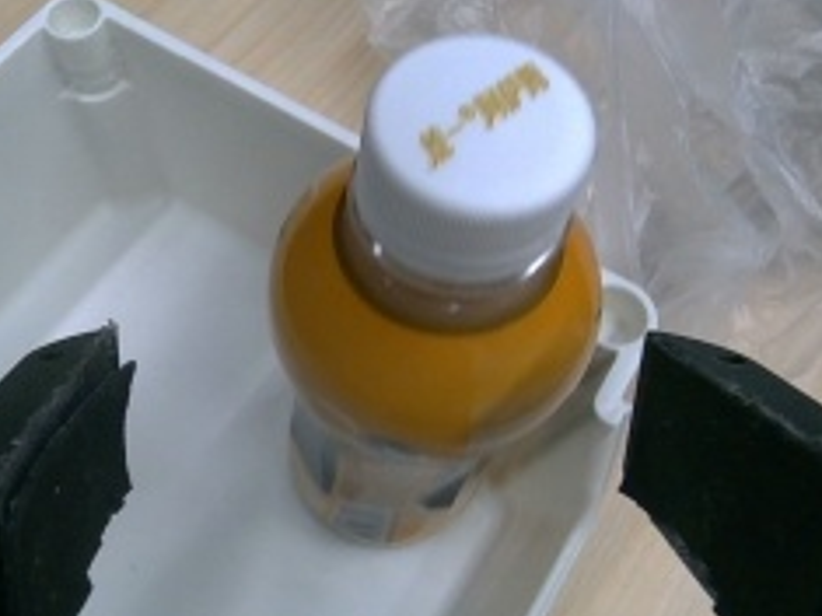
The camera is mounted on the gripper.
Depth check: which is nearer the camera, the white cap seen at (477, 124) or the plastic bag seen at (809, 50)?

That would be the white cap.

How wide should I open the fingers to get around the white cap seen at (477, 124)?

That'd be about 0.027 m.

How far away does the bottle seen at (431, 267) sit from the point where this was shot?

Roughly 0.103 m from the viewpoint.

